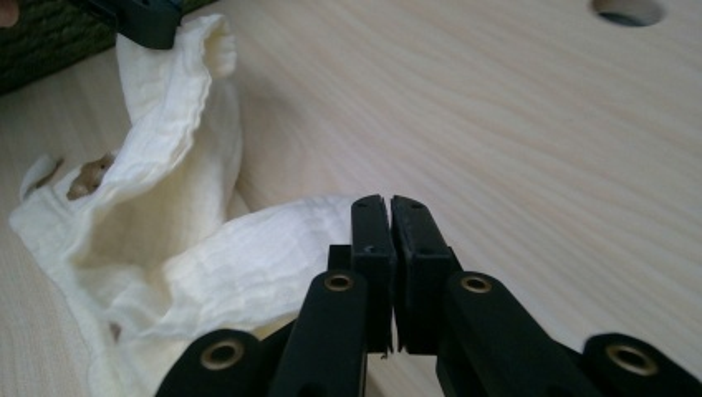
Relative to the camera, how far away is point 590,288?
16.1 cm

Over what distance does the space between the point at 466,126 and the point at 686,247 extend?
121mm

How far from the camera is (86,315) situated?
0.167m

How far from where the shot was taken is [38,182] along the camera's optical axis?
0.737 feet

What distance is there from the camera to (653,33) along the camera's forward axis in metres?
0.248

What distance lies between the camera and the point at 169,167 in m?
0.137

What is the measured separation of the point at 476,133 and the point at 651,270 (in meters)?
0.108

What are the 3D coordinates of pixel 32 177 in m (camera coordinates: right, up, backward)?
(-0.202, 0.013, -0.227)

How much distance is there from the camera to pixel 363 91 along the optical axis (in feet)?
0.792

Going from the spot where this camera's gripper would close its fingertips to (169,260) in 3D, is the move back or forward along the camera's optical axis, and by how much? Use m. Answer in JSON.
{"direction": "forward", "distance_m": 0.020}

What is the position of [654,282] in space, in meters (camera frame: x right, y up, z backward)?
(0.137, -0.038, -0.160)

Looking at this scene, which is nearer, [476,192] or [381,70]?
[476,192]

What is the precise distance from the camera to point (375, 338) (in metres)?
0.074

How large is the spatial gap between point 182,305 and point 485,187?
155mm

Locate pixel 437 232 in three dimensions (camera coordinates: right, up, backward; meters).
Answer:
(0.020, -0.008, -0.082)

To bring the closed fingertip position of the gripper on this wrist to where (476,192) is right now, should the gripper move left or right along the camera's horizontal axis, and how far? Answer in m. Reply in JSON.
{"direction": "right", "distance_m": 0.058}

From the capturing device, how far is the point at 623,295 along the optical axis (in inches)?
6.24

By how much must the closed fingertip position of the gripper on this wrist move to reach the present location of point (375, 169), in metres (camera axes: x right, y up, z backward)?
(0.005, 0.023, -0.094)

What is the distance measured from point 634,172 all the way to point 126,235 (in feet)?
0.796

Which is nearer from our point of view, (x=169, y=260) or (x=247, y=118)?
(x=169, y=260)

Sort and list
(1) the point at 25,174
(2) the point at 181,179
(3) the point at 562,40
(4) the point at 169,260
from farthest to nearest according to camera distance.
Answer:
(3) the point at 562,40
(1) the point at 25,174
(2) the point at 181,179
(4) the point at 169,260

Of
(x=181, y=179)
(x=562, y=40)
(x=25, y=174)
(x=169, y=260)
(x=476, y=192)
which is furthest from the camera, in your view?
(x=562, y=40)

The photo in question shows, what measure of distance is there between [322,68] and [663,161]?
0.700 ft

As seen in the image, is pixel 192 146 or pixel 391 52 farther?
pixel 391 52

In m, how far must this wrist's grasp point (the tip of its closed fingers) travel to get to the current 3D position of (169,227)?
0.088

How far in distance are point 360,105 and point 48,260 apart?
19.7cm

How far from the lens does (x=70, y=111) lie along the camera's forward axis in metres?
0.259
